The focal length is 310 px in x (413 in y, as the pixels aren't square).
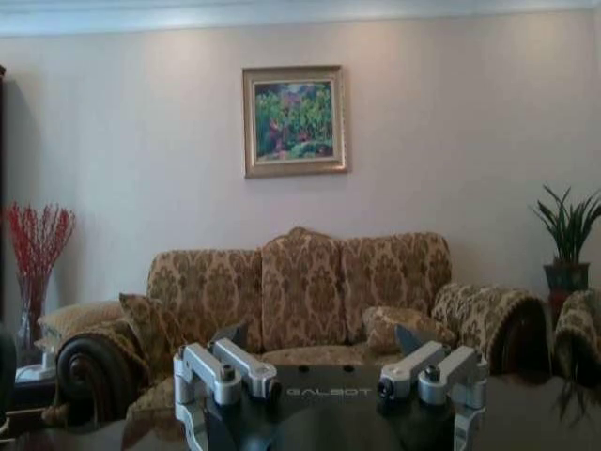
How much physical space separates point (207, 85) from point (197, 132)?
0.295 meters

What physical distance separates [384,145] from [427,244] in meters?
0.732

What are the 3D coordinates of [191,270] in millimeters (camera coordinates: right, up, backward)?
(-746, -193, -2040)

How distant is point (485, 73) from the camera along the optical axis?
2561mm

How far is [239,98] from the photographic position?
246.0 cm

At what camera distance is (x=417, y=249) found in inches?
82.83

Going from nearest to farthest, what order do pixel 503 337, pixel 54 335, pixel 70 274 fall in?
1. pixel 503 337
2. pixel 54 335
3. pixel 70 274

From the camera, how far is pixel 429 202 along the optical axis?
2.460m

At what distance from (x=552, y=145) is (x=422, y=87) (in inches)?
45.15

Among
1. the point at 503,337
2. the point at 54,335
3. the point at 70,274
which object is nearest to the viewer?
the point at 503,337

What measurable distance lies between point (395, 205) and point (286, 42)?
52.74 inches

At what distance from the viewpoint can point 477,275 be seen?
94.00 inches

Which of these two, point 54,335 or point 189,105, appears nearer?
point 54,335

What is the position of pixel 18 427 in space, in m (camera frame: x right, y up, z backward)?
(-1.327, -0.687, -1.426)

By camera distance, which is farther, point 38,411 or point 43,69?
point 43,69

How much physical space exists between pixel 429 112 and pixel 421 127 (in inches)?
4.84

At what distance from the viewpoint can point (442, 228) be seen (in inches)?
96.08

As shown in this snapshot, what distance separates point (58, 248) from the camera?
220.5cm

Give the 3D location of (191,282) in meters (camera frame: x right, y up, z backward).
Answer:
(-0.738, -0.251, -2.018)

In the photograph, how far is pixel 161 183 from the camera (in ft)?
7.818

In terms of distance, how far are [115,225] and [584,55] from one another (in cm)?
402.0

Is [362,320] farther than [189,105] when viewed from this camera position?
No

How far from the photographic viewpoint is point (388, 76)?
2.531 meters
